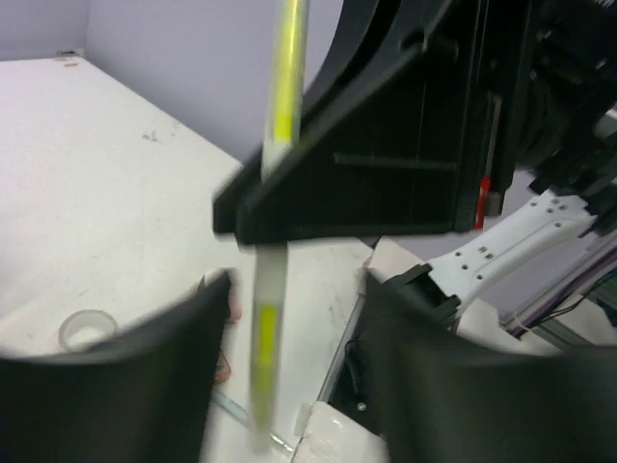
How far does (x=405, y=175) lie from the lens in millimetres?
128

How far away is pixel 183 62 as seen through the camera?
2.361 feet

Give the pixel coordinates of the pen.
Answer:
(265, 339)

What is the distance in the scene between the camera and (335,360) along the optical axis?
0.478 meters

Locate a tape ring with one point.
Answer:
(87, 327)

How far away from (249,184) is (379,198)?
0.042 meters

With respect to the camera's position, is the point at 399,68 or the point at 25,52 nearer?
the point at 399,68

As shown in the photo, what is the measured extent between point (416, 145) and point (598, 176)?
0.587ft

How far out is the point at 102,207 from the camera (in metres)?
0.486

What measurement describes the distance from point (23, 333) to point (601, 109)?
1.553 ft

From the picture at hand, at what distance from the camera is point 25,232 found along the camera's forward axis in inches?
16.14

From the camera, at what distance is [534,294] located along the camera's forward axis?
2.246ft

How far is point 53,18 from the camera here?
26.96 inches

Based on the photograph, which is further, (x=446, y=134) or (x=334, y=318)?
(x=334, y=318)

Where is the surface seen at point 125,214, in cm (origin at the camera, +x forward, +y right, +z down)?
(49.5, -25.0, -2.6)

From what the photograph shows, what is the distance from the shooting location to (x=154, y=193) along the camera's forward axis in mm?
550

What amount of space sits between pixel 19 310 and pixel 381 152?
1.280 ft

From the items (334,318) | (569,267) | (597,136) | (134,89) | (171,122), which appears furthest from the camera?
(134,89)

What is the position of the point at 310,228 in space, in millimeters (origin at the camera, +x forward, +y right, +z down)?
(110, -1, -2)
